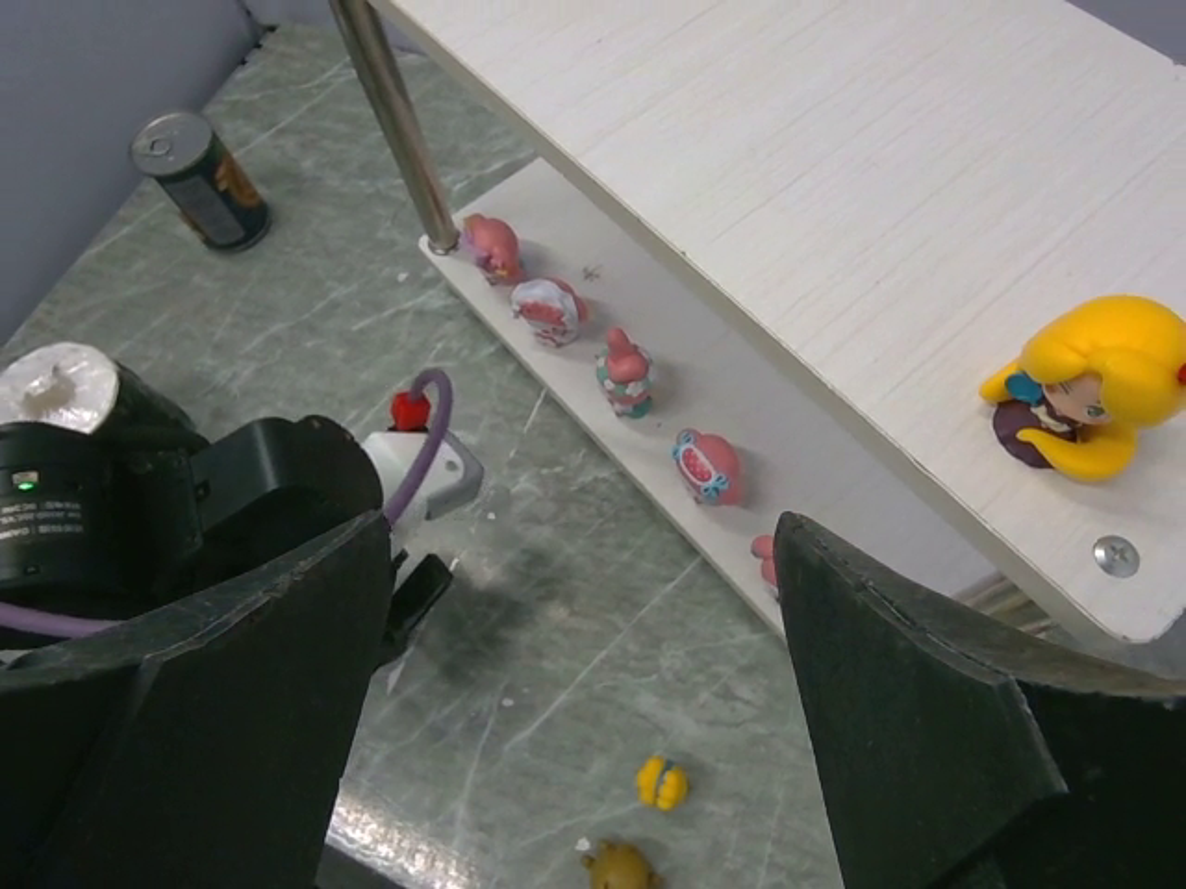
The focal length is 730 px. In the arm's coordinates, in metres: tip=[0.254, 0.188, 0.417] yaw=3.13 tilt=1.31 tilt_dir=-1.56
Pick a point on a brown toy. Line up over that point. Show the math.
Brown toy: at (623, 860)
Going straight down, the gripper lands at: (649, 708)
Gap right in the image ~ -0.016 m
Gap up in the image ~ -0.092 m
Image right, in the arm's axes = (cos(yaw), sin(yaw)) = (cos(3.13), sin(3.13)) = (-1.000, 0.012)
Image up, in the arm's axes = (-sin(yaw), cos(yaw)) = (-0.012, -1.000)
Move = gap right * image right + gap up * image up = -0.016 * (-1.000, 0.012) + (-0.092) * (-0.012, -1.000) = (0.017, 0.092) m
New position = tip + move = (0.254, 0.188) + (0.017, 0.092) = (0.271, 0.280) m
Distance to move = sqrt(0.017**2 + 0.092**2) = 0.094 m
Already lined up (within 0.02 m)? 0.094 >= 0.02, so no
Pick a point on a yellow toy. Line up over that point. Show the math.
Yellow toy: at (1097, 378)
Going straight down, the gripper lands at: (649, 708)
Gap right in the image ~ 0.120 m
Gap up in the image ~ 0.040 m
Image right, in the arm's axes = (cos(yaw), sin(yaw)) = (cos(3.13), sin(3.13)) = (-1.000, 0.012)
Image up, in the arm's axes = (-sin(yaw), cos(yaw)) = (-0.012, -1.000)
Move = gap right * image right + gap up * image up = 0.120 * (-1.000, 0.012) + 0.040 * (-0.012, -1.000) = (-0.120, -0.039) m
New position = tip + move = (0.254, 0.188) + (-0.120, -0.039) = (0.134, 0.149) m
Distance to move = sqrt((-0.120)**2 + (-0.039)**2) = 0.126 m
Already lined up (within 0.02 m)? 0.126 >= 0.02, so no
